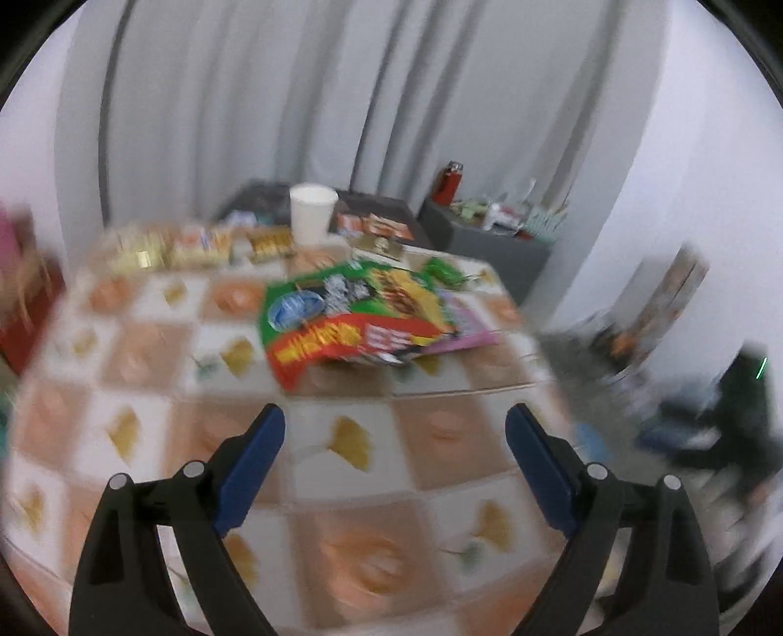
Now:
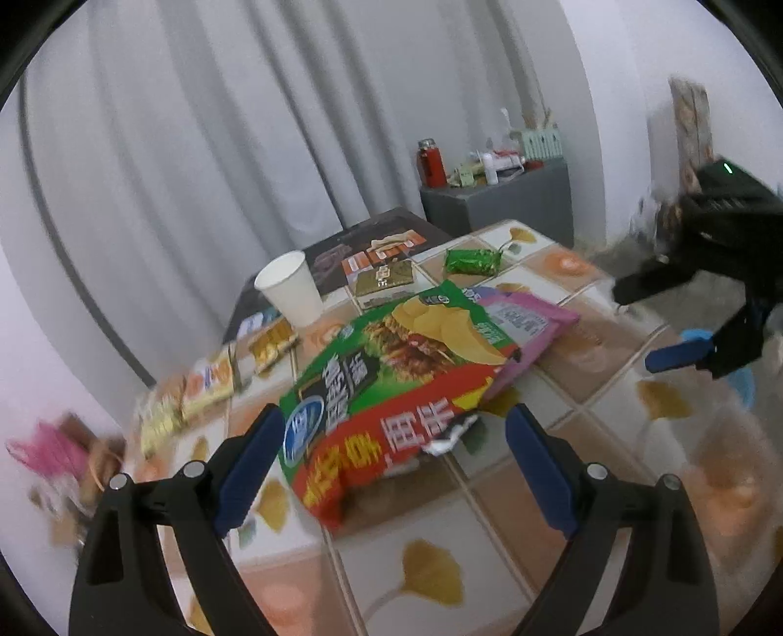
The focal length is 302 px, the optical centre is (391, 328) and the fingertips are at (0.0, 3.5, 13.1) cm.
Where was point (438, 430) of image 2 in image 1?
[398, 348]
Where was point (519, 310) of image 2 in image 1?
[464, 317]
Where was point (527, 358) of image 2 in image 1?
[459, 344]
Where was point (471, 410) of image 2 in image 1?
[421, 347]
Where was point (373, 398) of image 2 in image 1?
[368, 309]
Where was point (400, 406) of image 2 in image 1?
[383, 322]
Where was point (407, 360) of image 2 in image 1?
[394, 301]
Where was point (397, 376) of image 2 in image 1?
[386, 306]
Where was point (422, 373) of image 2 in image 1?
[402, 312]
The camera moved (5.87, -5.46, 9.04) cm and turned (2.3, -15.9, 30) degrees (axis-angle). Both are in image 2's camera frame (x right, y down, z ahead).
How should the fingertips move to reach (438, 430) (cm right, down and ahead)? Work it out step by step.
Same point in image 1: (398, 348)
Lens distortion: small
Corrected for the turn = (398, 348) rotated by (-2.3, 15.9, -30) degrees = (494, 332)
Disparity in y = 332 - 430 = -98 px
Pixels from centre = 332 - 328 = 4 px
Depth = (focal length * move down - pixels from centre * move ahead) / disparity = (302 * (-5.46) - 4 * 9.04) / (-98) = (-1648.92 - 36.16) / (-98) = -1685.08 / (-98) = 17.2 cm
Right of the camera: about 2.8 cm
Down from the camera: about 6.1 cm
Offset = (right, down, depth) - fingertips = (2.8, 6.1, 17.2) - (0.0, 3.5, 13.1) = (2.8, 2.6, 4.1) cm
Is that point where the fingertips would close? no
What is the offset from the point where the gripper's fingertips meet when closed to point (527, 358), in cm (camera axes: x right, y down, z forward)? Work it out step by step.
Same point in image 1: (459, 344)
Lens distortion: small
Corrected for the turn = (459, 344) rotated by (-2.3, 15.9, -30) degrees = (554, 295)
Disparity in y = 295 - 358 = -63 px
Pixels from centre = 295 - 328 = -33 px
Depth = (focal length * move down - pixels from centre * move ahead) / disparity = (302 * (-5.46) - (-33) * 9.04) / (-63) = (-1648.92 - (-298.32)) / (-63) = -1350.6 / (-63) = 21.4 cm
Right of the camera: about 10.4 cm
Down from the camera: about 2.3 cm
Offset = (right, down, depth) - fingertips = (10.4, 2.3, 21.4) - (0.0, 3.5, 13.1) = (10.4, -1.2, 8.3) cm
Is that point where the fingertips would close? no
